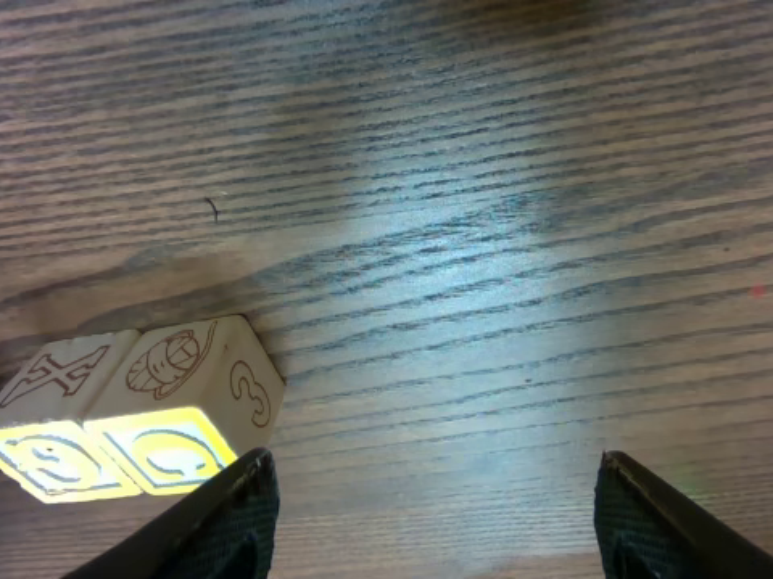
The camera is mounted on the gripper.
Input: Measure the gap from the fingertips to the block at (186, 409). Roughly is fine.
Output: Close to 6 centimetres.
